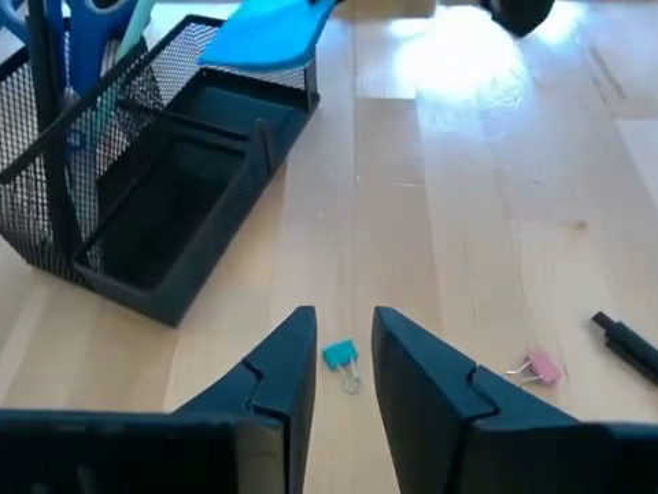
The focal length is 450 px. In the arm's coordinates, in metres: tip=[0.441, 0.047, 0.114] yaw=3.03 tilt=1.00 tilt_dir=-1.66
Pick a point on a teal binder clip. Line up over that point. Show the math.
Teal binder clip: pixel (342, 358)
Going straight down, the gripper lands at: (327, 448)
Error right in the image ≈ 0.008 m
Error up in the image ≈ 0.041 m
Image right, in the arm's axes = (cos(yaw), sin(yaw)) = (cos(3.03), sin(3.03)) = (-0.994, 0.111)
Image up, in the arm's axes = (-sin(yaw), cos(yaw)) = (-0.111, -0.994)
Move = error right × image right + error up × image up = 0.008 × (-0.994, 0.111) + 0.041 × (-0.111, -0.994) = (-0.013, -0.040) m
Target = tip + move = (0.441, 0.047) + (-0.013, -0.040) = (0.428, 0.007) m
Distance to move = √((-0.013)² + (-0.040)²) = 0.042 m
Already lined up (within 0.02 m)? 0.042 ≥ 0.02, so no
